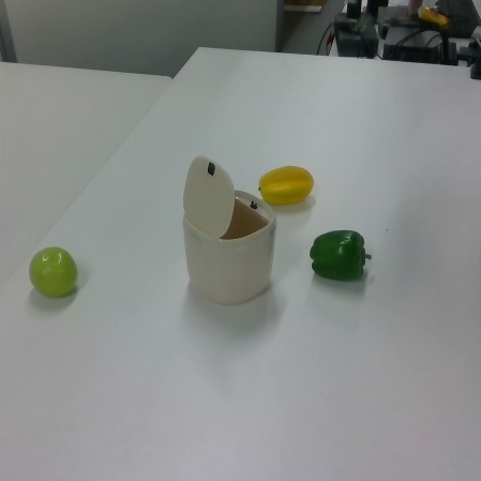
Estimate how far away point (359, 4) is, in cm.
102.3
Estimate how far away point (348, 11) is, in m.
1.03
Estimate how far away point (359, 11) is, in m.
1.03
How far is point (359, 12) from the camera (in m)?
1.03
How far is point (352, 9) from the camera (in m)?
1.03
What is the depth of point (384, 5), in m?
1.09
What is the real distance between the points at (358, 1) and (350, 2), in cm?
1.1
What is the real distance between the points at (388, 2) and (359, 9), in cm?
9.4
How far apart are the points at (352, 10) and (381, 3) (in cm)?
10.1
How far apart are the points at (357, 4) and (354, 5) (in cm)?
0.7
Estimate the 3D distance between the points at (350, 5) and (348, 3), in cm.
0.5
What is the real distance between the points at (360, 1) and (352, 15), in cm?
2.3
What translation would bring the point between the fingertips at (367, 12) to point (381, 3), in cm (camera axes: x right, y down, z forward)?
3.1, -2.2, 2.3
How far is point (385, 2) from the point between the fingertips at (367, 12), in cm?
4.5
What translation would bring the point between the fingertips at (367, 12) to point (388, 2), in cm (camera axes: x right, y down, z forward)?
3.9, -2.1, 1.6
